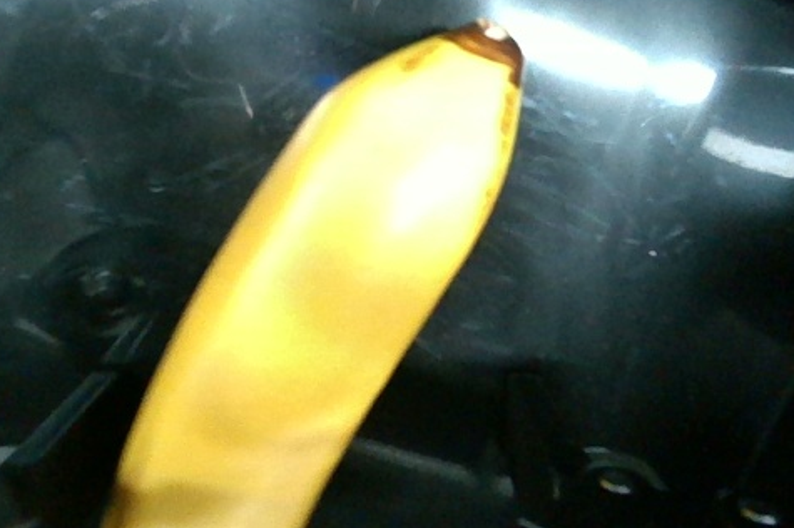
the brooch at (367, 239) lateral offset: no brooch visible
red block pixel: red block not visible
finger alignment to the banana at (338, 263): right 7 millimetres; up 54 millimetres
